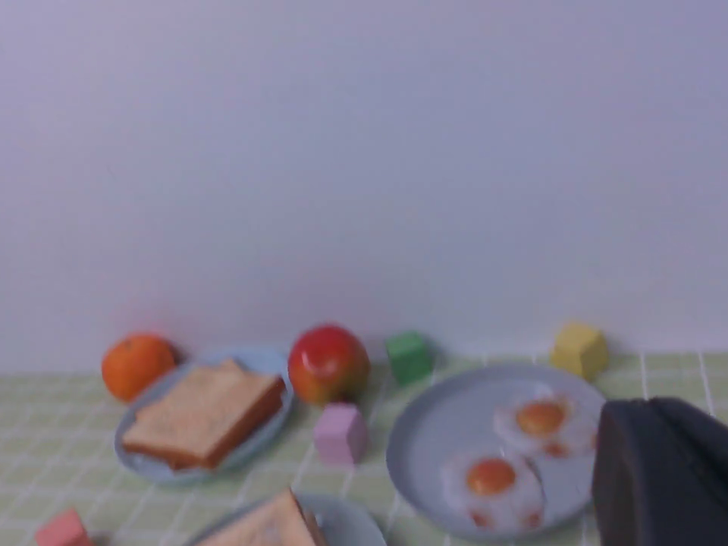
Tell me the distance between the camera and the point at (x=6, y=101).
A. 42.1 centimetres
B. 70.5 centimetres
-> B.
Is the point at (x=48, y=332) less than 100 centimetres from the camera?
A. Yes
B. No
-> A.
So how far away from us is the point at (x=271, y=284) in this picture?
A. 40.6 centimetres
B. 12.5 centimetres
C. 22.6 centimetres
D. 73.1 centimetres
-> D.
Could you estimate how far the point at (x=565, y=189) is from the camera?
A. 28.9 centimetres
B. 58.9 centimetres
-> B.
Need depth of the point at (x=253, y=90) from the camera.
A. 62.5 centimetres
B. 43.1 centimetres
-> A.
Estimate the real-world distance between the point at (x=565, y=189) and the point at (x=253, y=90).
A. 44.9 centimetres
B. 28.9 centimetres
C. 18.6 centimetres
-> B.
